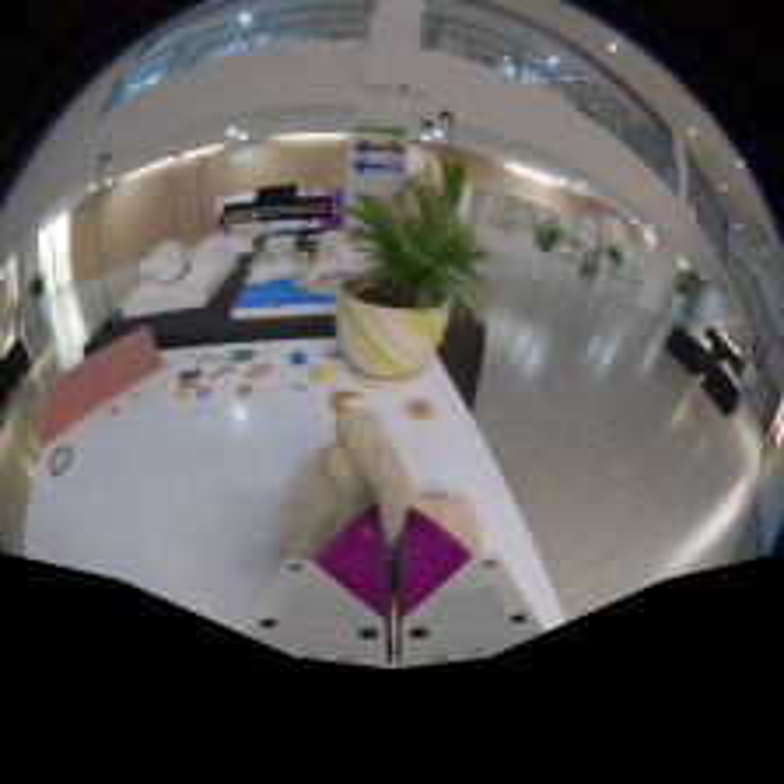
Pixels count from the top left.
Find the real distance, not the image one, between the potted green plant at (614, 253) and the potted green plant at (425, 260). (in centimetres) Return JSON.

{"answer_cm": 641.1}

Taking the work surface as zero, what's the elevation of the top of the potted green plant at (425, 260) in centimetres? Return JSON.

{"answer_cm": 32.2}

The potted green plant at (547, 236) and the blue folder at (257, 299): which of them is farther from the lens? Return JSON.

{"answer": "potted green plant"}

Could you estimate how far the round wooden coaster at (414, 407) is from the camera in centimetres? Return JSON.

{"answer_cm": 47.0}

